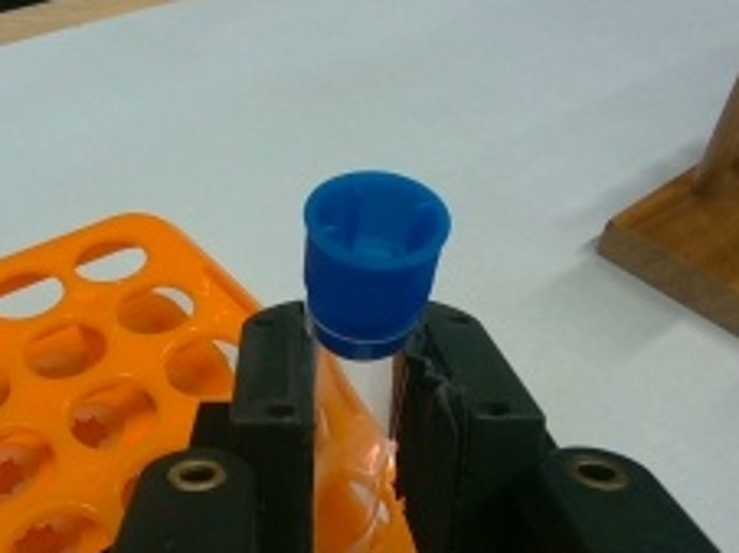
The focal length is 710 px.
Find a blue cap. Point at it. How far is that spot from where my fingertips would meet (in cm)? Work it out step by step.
Where the fingertips would meet: at (348, 388), depth ~ 11.4 cm
Blue cap: at (377, 217), depth ~ 7.2 cm
Forward = object depth - fingertip depth = 7.2 - 11.4 = -4.2 cm
Right of the fingertips ~ 0.0 cm
Down from the fingertips ~ -2.0 cm
Total distance = sqrt(forward**2 + right**2 + down**2) = sqrt((-4.2)**2 + 0.0**2 + (-2.0)**2) = 4.7 cm
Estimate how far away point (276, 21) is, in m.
0.409
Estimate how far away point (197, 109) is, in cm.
33.3
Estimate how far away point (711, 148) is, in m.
0.258
